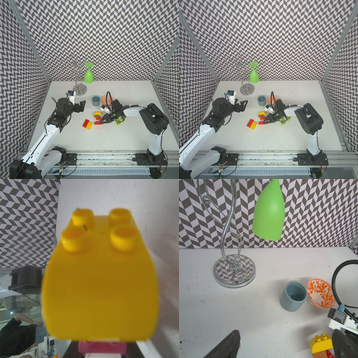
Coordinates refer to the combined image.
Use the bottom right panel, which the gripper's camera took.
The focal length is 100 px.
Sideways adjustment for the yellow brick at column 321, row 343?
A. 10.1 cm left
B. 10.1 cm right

B. 10.1 cm right

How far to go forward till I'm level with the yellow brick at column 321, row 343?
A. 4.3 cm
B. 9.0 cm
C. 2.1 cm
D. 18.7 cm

B. 9.0 cm

